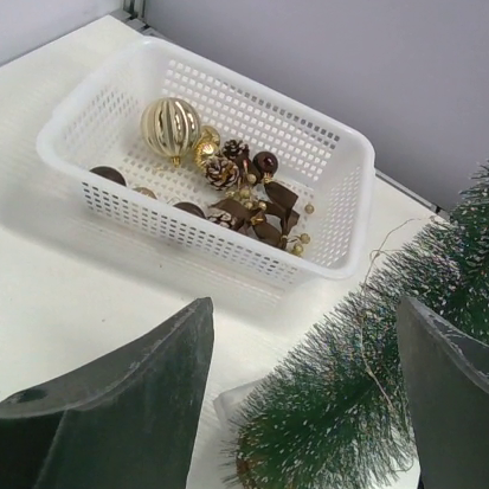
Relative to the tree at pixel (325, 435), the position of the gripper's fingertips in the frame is higher.
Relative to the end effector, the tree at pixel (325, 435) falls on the right.
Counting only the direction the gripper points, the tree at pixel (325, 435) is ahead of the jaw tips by 1.9cm.
